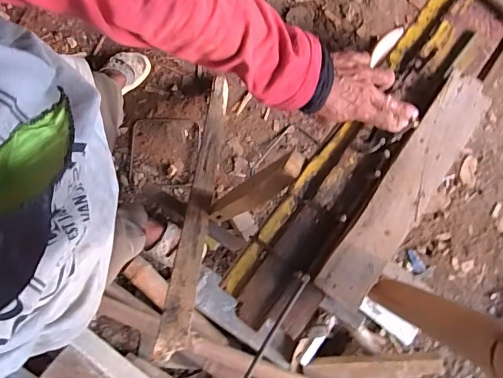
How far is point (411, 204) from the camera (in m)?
0.515
